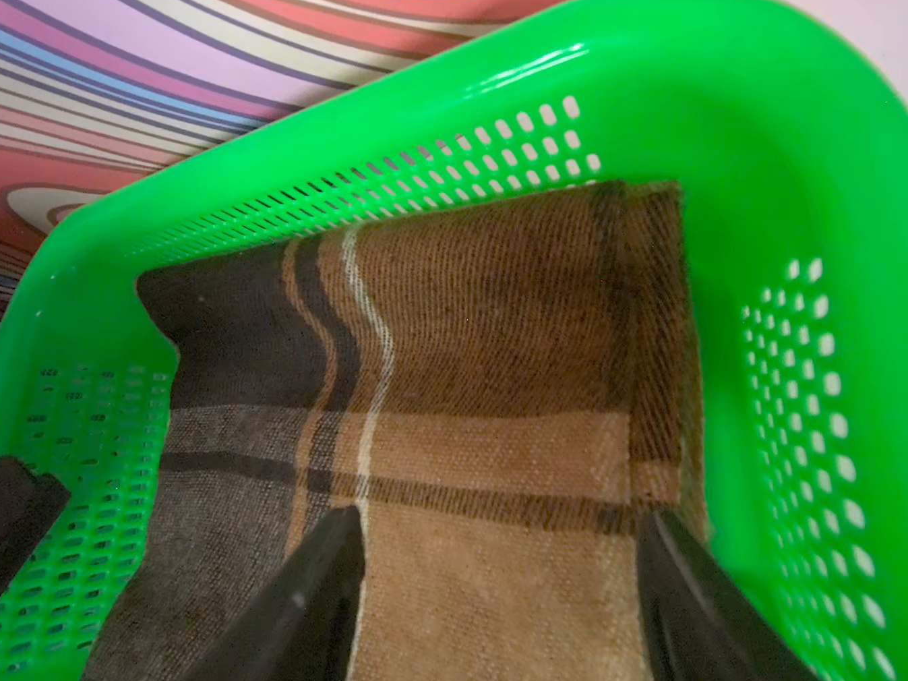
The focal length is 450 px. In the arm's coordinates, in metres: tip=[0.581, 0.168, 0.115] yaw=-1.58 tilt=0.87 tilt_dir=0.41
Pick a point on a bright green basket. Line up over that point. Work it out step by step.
Bright green basket: at (878, 541)
Going straight down, the gripper lands at: (591, 502)
Gap right in the picture: about 0.067 m
Gap up in the picture: about 0.002 m
Picture right, in the arm's axes = (cos(yaw), sin(yaw)) = (cos(-1.58), sin(-1.58)) = (-0.009, -1.000)
Picture up, in the arm's axes = (-sin(yaw), cos(yaw)) = (1.000, -0.009)
Move = gap right * picture right + gap up * picture up = 0.067 * (-0.009, -1.000) + 0.002 * (1.000, -0.009) = (0.001, -0.067) m
New position = tip + move = (0.581, 0.168) + (0.001, -0.067) = (0.582, 0.101) m
Length of the move = sqrt(0.001^2 + (-0.067)^2) = 0.067 m
Lined up before the move (within 0.02 m)? 0.067 >= 0.02, so no
